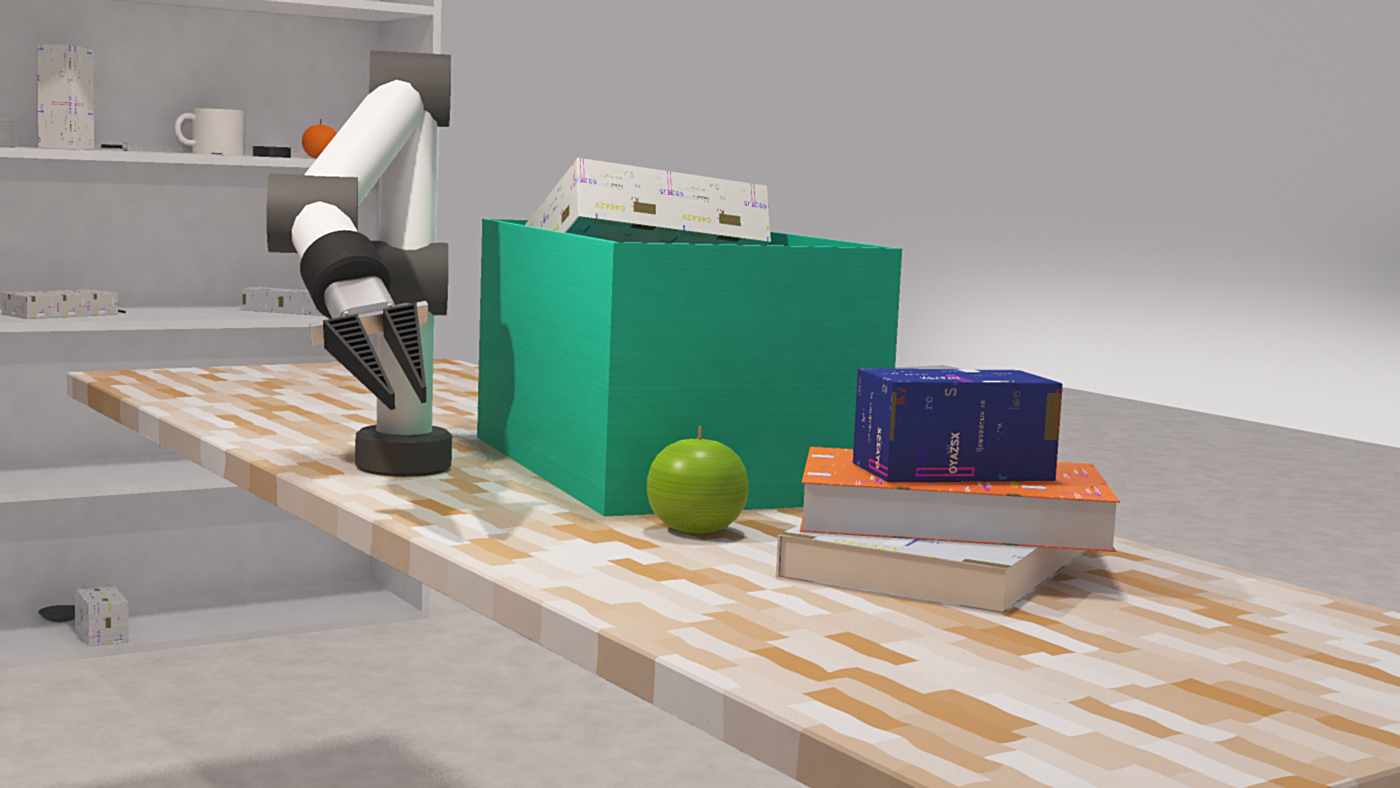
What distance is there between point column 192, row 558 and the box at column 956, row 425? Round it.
My estimate is 8 ft.
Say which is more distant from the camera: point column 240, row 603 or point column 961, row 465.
That's point column 240, row 603.
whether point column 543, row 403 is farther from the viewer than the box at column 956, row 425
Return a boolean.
True
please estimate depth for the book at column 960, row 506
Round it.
Estimated at 4 ft.
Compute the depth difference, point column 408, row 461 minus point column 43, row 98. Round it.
Depth difference is -5 ft.
